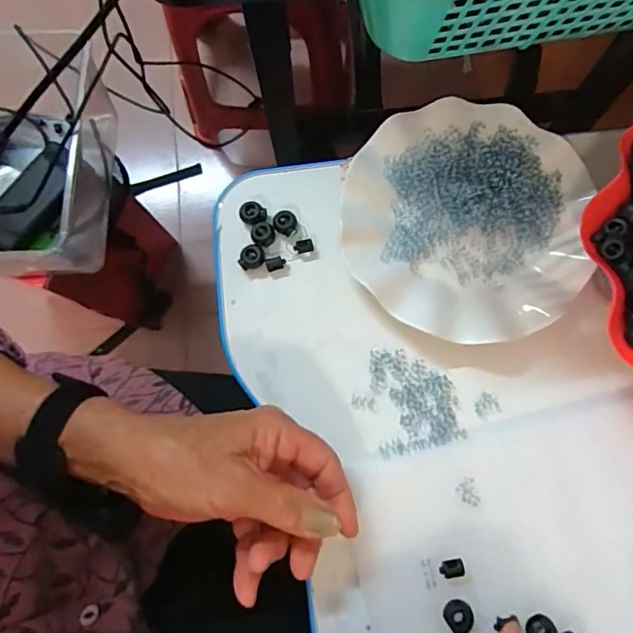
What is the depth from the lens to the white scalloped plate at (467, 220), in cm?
37.9
